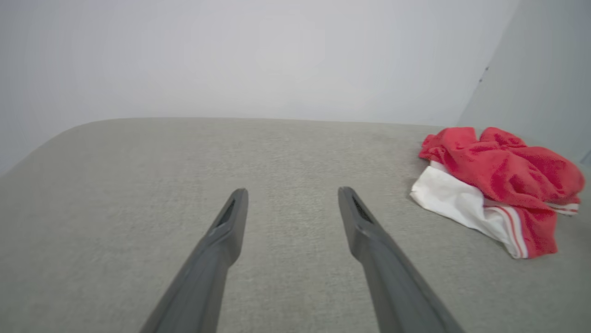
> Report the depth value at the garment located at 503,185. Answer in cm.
23.9 cm.
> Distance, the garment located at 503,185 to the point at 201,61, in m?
0.549 m.
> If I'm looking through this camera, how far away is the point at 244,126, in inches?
15.9 in.
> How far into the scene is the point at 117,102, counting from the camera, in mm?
503 mm.
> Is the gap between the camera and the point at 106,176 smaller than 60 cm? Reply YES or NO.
YES.
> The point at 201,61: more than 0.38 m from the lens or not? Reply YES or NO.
YES.
